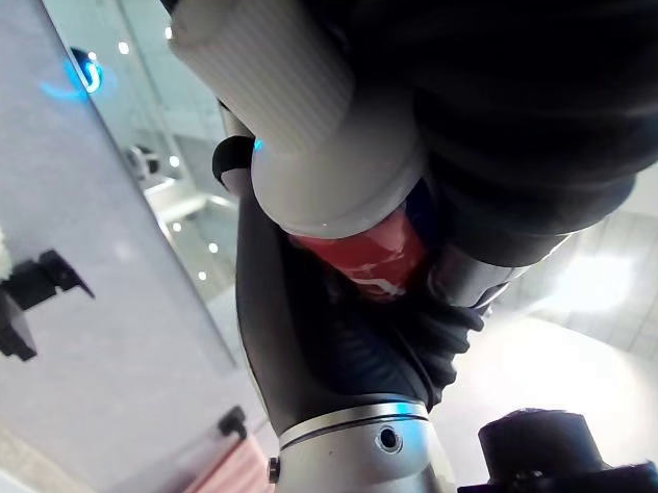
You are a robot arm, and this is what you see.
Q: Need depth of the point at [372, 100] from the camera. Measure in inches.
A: Depth: 2.6 in.
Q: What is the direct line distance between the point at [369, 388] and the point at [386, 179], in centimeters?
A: Around 5.7 cm.
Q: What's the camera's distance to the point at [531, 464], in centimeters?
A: Approximately 6.3 cm.
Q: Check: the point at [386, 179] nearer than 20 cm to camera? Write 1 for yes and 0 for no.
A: 1
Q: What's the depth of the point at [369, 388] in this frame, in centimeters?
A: About 8.6 cm from the camera.
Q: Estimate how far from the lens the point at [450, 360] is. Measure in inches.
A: Depth: 4.0 in.
